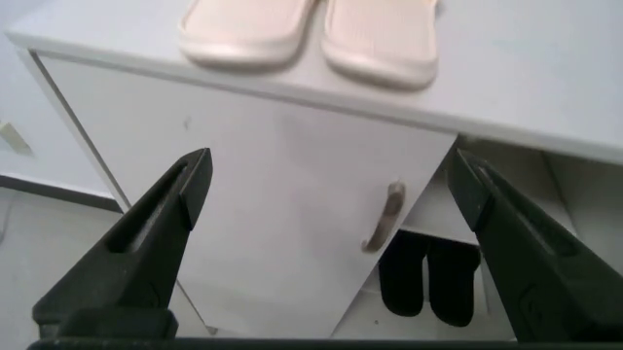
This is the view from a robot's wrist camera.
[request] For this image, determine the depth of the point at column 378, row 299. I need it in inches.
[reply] 27.8
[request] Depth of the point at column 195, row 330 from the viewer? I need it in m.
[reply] 0.759
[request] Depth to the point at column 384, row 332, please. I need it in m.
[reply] 0.666
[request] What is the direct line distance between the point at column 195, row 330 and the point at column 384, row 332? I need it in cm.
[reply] 44.1
